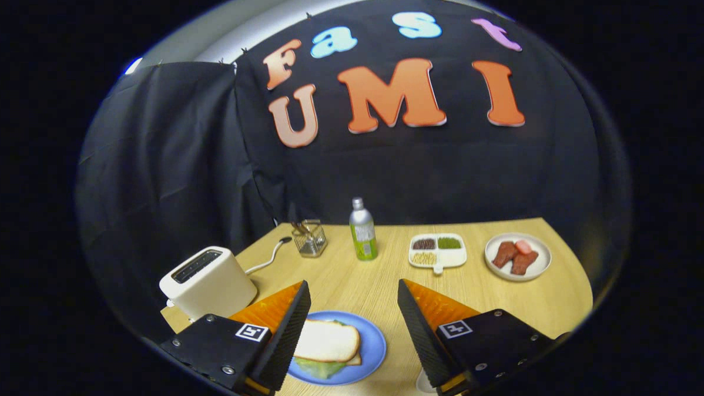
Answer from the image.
[request] Estimate how far the surface at x=483, y=236 lies from the surface at x=365, y=203 in the physical scene. [m] No need to be exact. Digits only.
[reply] 0.52
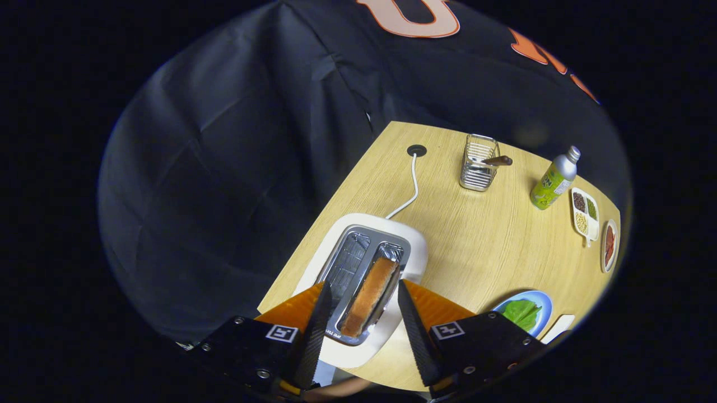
[request] Estimate how far the surface at x=494, y=228 lies from the surface at x=477, y=240 in the physical scene. [m] No need to be exact. Digits only.
[reply] 0.05
